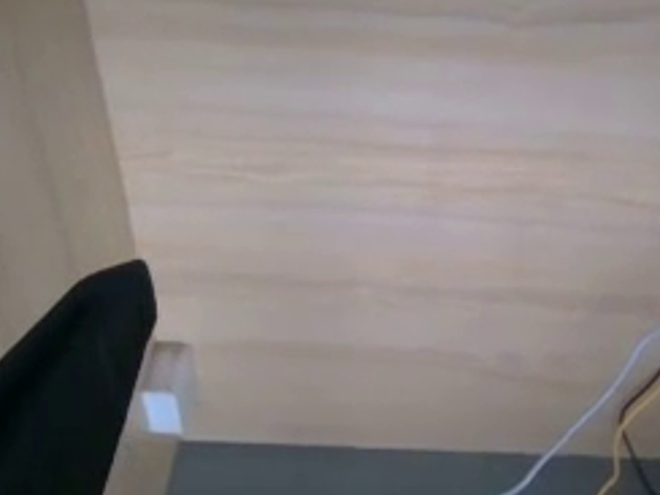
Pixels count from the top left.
distance camera pixel <463, 458>
Round it. Answer in a sentence.
Answer:
The estimated depth of pixel <463, 458> from the camera is 46 in.
So which is further, pixel <371, 301> or pixel <228, 52>? Answer in a sentence.
Answer:
Between pixel <371, 301> and pixel <228, 52>, the one lying at greater depth is pixel <371, 301>.
Camera-to-pixel <620, 331> range? Round it. Answer in a sentence.
Answer:
The z-distance from the camera to pixel <620, 331> is 40 in.
90 in: is pixel <209, 331> farther than that from the camera? Yes or no?
Answer:
No.
Straight-line distance, pixel <228, 52> to pixel <623, 434>? Round it. Answer in a sentence.
Answer:
The distance of pixel <228, 52> from pixel <623, 434> is about 28 in.
Pixel <623, 434> vs pixel <385, 39>, which is nearer the lens? Answer in a sentence.
Answer:
Out of pixel <623, 434> and pixel <385, 39>, closest to the camera is pixel <385, 39>.
